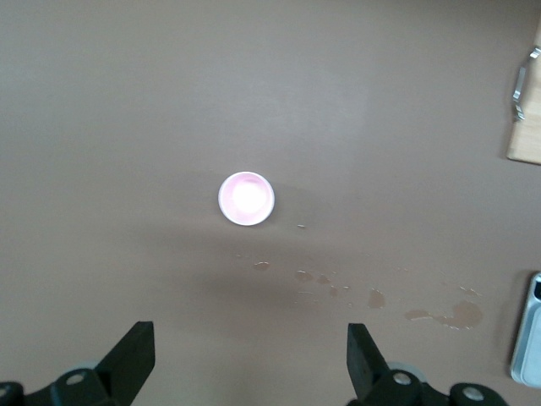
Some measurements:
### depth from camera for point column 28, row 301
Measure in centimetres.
Maybe 57.0 centimetres.

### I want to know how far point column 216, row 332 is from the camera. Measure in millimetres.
About 579 millimetres.

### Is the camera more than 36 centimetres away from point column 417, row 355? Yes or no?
yes

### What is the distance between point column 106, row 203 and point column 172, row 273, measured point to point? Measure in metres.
The distance is about 0.163 metres.

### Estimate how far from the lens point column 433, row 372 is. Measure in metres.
It's 0.590 metres away.

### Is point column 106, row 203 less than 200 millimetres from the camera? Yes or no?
no

